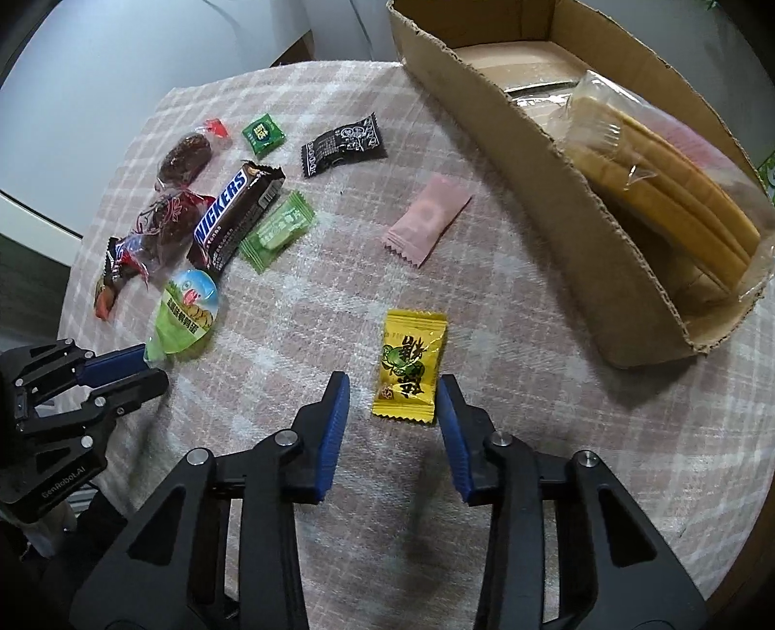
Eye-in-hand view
If the camera's axes are x right, y down, z forward, what are the coordinates of the pink sachet relative to the camera, in mm?
Answer:
(12, -34, 135)
how far is the yellow candy packet from the camera along each axis (x right, y down, z forward)? give three numbers in mm.
Answer:
(10, 14, 122)
